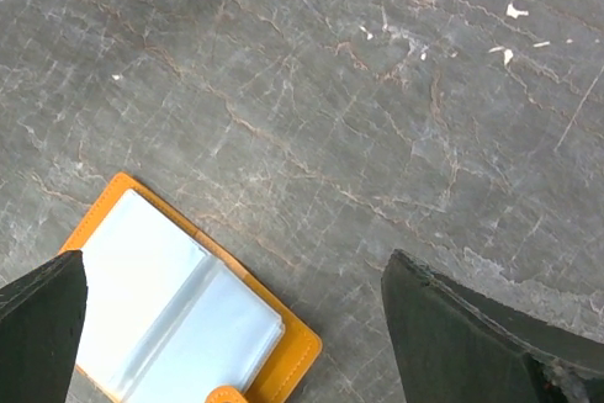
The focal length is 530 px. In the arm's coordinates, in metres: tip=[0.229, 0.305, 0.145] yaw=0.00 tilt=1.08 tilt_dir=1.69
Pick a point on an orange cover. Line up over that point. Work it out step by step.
Orange cover: at (297, 349)
Going straight down, the gripper lands at: (292, 278)
Error right in the picture ≈ 0.007 m
Error up in the picture ≈ -0.033 m
Picture right, in the arm's axes = (cos(yaw), sin(yaw)) = (cos(0.00), sin(0.00)) = (1.000, 0.000)
Picture up, in the arm's axes = (-sin(yaw), cos(yaw)) = (0.000, 1.000)
Move = error right × picture right + error up × picture up = 0.007 × (1.000, 0.000) + (-0.033) × (0.000, 1.000) = (0.007, -0.033) m
New position = tip + move = (0.229, 0.305) + (0.007, -0.033) = (0.236, 0.272) m
Distance to move = √(0.007² + (-0.033)²) = 0.034 m
Lined up already (within 0.02 m)? 0.034 ≥ 0.02, so no
